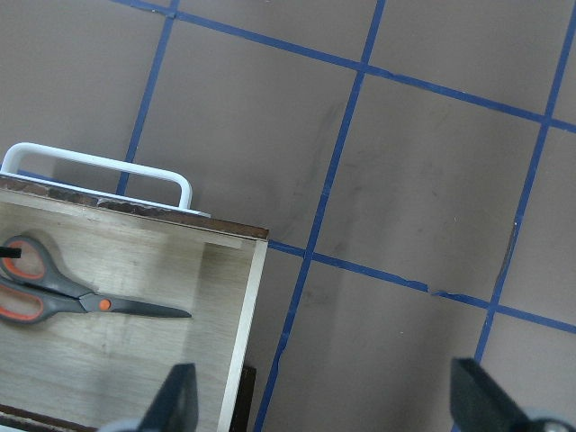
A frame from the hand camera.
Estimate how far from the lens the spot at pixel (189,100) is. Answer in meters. 0.510
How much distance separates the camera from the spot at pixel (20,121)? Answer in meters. 0.510
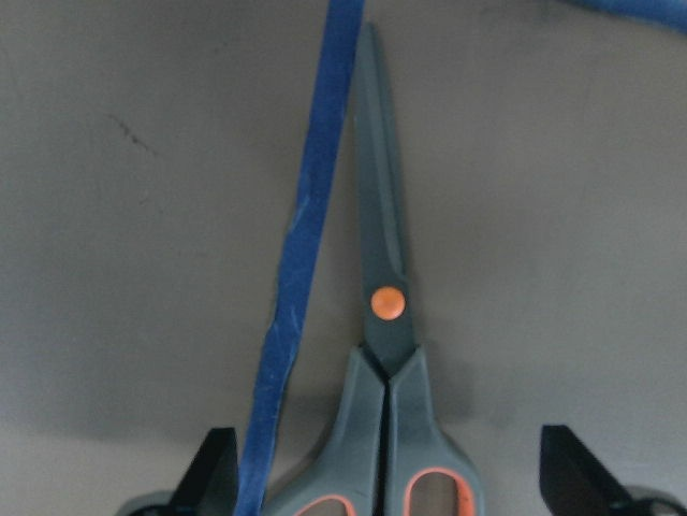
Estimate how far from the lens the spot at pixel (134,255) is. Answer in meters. 0.148
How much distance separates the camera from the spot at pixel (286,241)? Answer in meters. 0.152
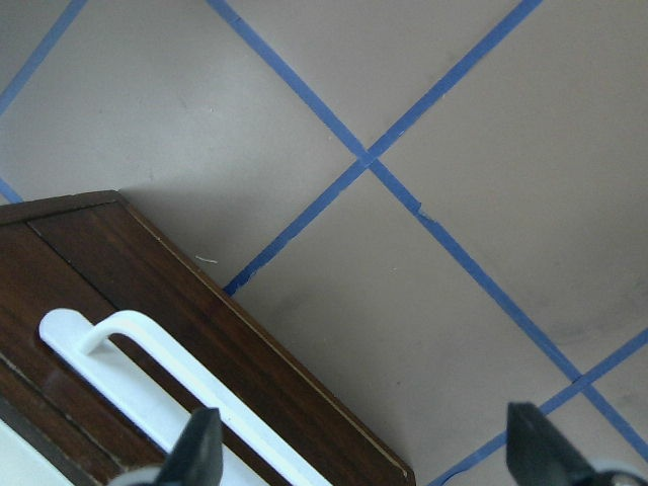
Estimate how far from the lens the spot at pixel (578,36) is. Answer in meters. 0.320
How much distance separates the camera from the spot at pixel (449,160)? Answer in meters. 0.347
